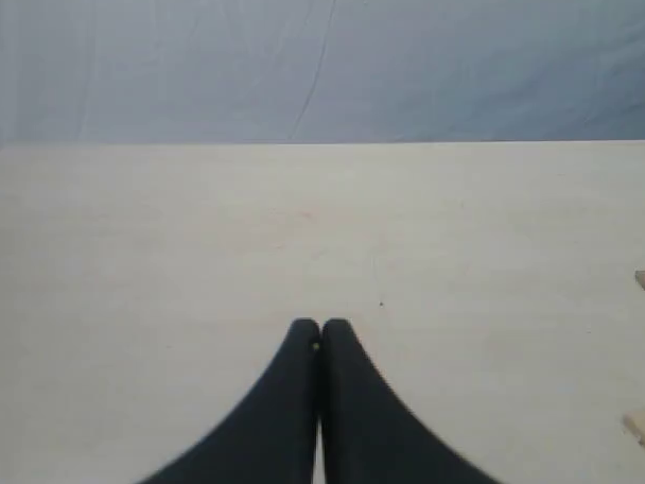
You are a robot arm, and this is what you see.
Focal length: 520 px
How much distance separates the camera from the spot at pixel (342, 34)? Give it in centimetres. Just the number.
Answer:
75.3
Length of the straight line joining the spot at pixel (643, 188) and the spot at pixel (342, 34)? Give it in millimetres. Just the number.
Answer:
441
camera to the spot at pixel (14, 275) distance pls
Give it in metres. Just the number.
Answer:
0.453
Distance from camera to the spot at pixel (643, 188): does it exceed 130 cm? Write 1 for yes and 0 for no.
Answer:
0
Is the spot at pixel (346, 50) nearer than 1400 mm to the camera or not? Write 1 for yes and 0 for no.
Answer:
1
